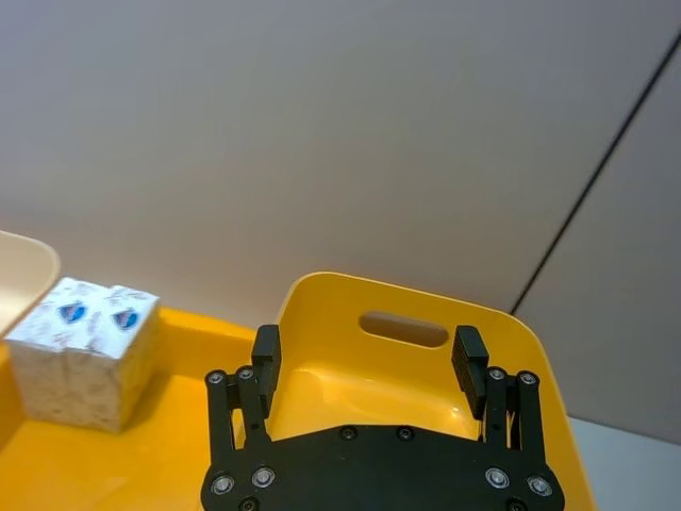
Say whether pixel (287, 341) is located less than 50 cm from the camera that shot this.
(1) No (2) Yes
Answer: (2) Yes
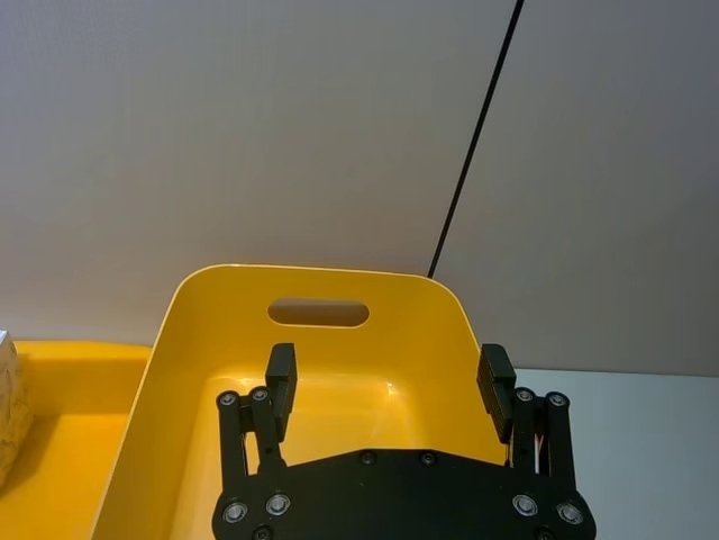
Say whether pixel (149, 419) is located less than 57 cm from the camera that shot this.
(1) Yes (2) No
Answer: (1) Yes
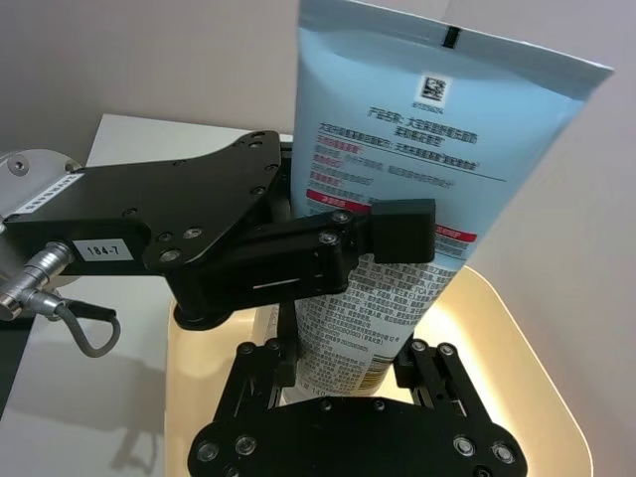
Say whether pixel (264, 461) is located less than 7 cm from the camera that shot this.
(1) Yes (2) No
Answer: (2) No
